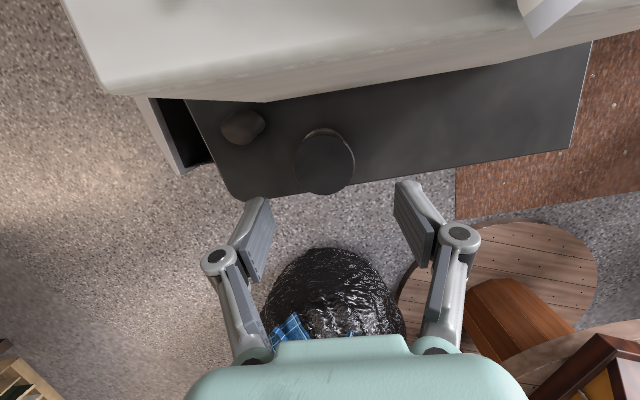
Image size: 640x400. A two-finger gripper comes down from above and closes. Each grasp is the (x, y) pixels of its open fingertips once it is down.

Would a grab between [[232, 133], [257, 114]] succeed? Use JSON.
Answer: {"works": false, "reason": "too_narrow"}

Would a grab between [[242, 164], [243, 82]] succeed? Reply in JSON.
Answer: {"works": true}

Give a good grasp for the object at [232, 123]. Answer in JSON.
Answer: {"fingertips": [[226, 102], [264, 147]]}

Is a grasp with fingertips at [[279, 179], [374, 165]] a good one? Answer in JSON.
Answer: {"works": true}

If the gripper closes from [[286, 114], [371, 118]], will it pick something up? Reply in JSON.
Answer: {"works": false, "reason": "slips"}

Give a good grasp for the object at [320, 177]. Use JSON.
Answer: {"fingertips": [[284, 156], [364, 157]]}

